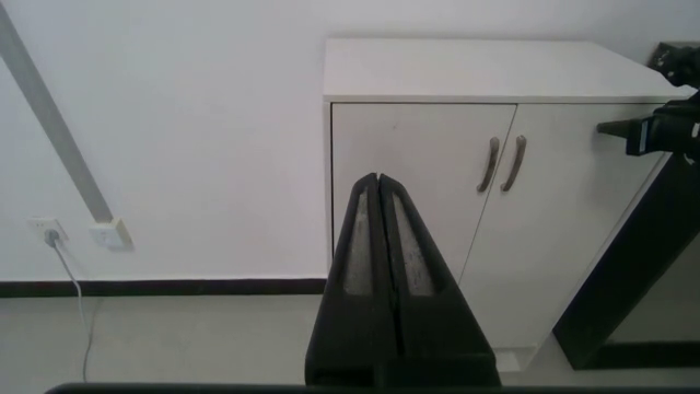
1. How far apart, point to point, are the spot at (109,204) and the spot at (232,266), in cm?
Straight line: 31.1 centimetres.
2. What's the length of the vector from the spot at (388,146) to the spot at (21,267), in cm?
Roughly 101.4 centimetres in a straight line.
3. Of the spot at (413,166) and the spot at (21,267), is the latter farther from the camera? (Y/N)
Y
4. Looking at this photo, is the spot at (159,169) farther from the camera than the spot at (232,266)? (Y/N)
N
